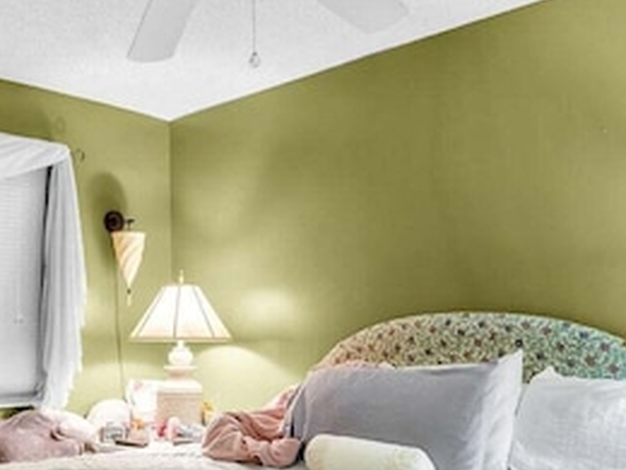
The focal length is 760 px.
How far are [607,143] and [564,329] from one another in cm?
67

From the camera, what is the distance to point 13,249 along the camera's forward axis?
3.71 meters

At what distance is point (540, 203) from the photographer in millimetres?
3045

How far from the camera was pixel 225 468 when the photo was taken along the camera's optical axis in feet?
7.95

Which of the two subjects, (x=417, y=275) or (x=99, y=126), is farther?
(x=99, y=126)

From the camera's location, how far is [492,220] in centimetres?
316

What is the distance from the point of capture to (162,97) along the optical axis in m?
4.09

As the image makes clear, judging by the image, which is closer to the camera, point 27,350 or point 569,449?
point 569,449

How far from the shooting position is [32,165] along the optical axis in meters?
3.68

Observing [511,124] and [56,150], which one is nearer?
[511,124]

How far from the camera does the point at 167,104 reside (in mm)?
4217

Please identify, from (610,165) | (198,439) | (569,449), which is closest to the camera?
(569,449)

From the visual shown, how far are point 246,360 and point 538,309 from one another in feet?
5.26

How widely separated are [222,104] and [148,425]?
1.78 metres

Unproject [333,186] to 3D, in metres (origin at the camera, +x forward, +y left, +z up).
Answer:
(3.70, -0.08, 0.22)

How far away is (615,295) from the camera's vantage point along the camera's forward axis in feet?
9.28

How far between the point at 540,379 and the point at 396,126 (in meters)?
1.34

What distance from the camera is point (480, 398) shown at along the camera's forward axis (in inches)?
95.2

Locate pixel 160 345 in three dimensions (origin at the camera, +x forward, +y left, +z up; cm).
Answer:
(432, 90, -65)

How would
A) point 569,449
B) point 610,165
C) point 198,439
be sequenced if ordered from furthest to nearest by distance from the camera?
point 198,439, point 610,165, point 569,449

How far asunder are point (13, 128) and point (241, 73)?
3.85 ft

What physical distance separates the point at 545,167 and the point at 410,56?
81 centimetres

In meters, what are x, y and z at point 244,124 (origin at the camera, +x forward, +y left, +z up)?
(4.11, 0.38, 0.57)
